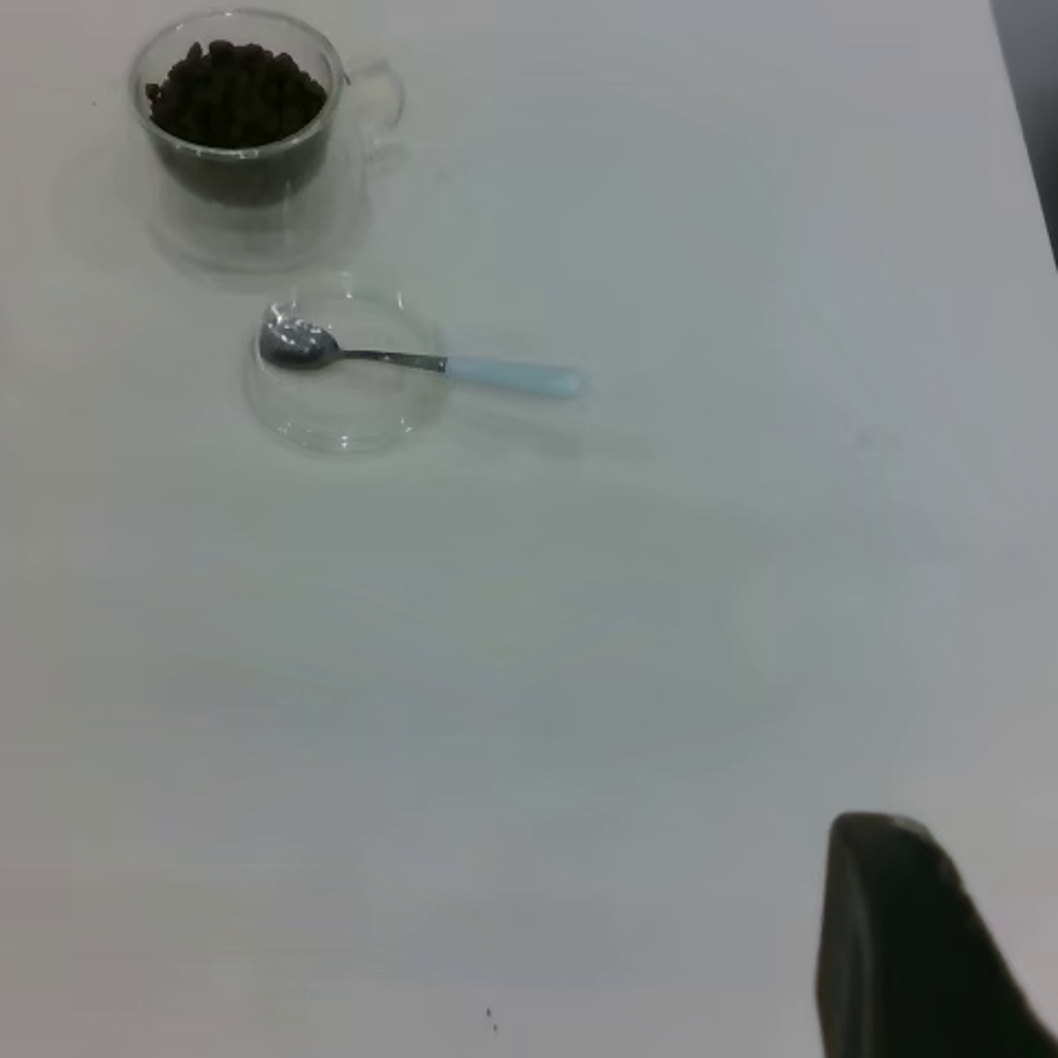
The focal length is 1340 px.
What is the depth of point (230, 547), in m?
0.519
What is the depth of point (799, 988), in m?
0.445
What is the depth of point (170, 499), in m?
0.529
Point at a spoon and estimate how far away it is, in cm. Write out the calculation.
Position in the image: (296, 342)
Edge pixels: (259, 337), (576, 396)
Size in pixels = sqrt((576 - 259)^2 + (396 - 337)^2) = 322 px
True size: about 13.5 cm
Distance = focal length * true size / size in pixels = 1340 * 13.5 / 322 = 56.2 cm
